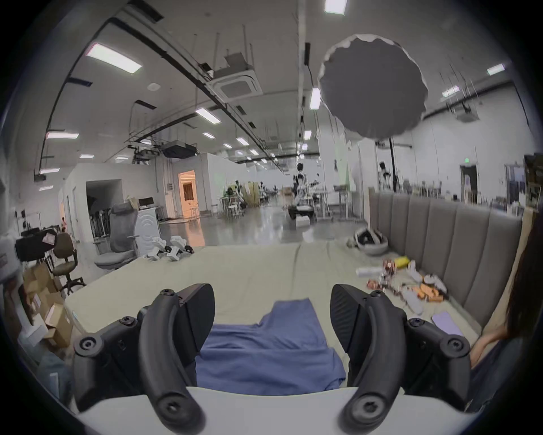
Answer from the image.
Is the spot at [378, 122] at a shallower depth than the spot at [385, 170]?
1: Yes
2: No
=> 1
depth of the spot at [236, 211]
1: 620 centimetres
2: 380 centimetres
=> 1
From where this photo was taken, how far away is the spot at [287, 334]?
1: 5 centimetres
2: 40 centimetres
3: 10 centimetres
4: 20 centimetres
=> 2
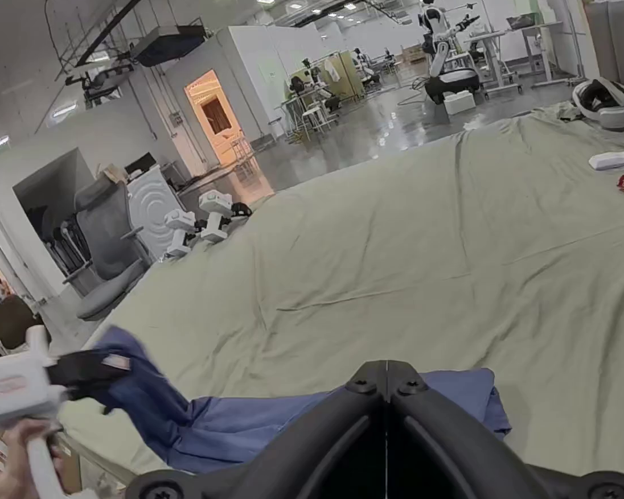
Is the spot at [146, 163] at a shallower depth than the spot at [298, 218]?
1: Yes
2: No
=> 2
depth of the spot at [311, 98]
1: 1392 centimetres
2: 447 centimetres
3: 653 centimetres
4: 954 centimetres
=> 3
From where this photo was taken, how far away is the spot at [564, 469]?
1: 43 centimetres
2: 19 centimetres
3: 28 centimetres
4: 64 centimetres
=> 2
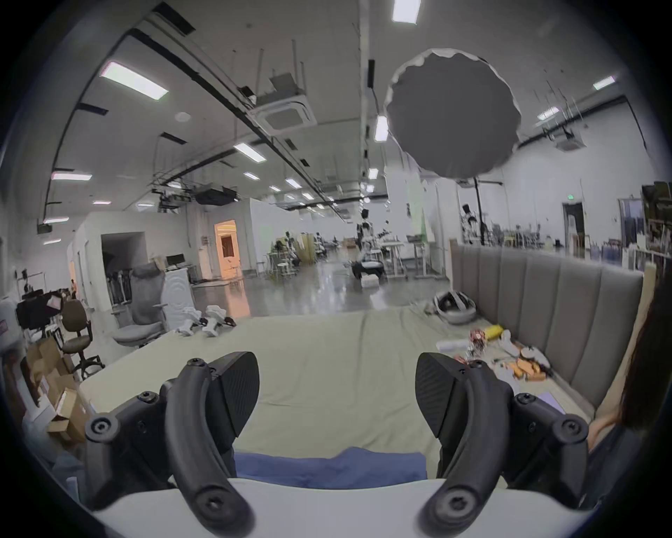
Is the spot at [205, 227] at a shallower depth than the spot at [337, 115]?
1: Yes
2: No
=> 2
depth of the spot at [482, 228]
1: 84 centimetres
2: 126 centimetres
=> 2
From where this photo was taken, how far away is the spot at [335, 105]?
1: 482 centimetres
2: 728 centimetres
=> 1
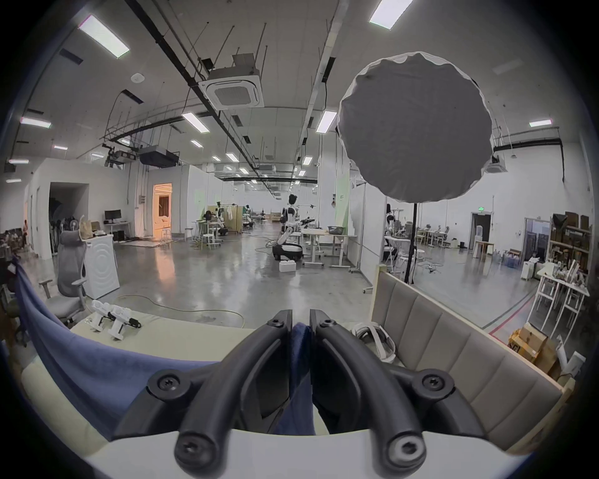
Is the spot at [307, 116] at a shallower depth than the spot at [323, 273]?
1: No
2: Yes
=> 1
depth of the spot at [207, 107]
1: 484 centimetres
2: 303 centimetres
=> 2
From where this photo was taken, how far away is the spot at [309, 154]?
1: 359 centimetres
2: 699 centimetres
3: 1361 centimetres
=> 2
